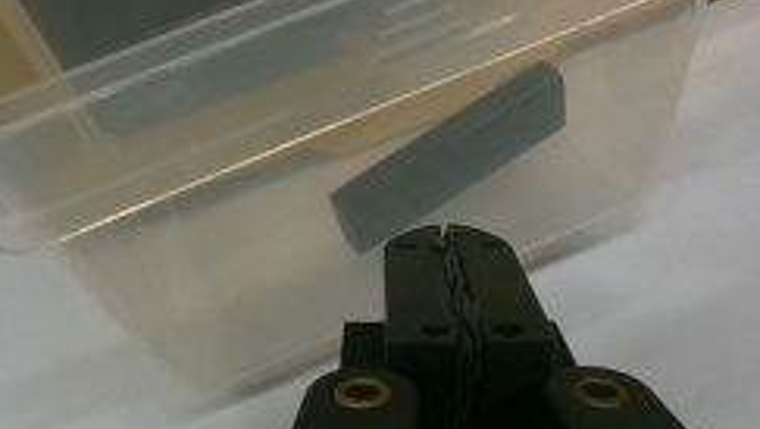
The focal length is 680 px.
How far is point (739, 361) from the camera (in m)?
0.151
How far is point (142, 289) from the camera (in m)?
0.117
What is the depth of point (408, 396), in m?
0.072
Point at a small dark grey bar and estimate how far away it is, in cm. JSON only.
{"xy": [451, 161], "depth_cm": 12.1}
